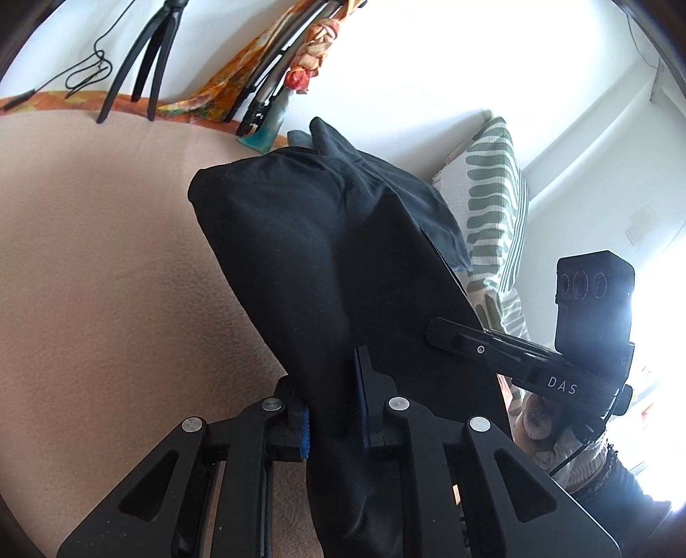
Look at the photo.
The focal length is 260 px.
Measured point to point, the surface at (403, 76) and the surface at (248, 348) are 0.565 m apart.
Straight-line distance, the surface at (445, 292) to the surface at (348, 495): 0.129 m.
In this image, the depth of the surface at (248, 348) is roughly 0.177 m.
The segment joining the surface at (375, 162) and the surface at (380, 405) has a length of 0.434 m.
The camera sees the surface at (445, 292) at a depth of 0.158 m.
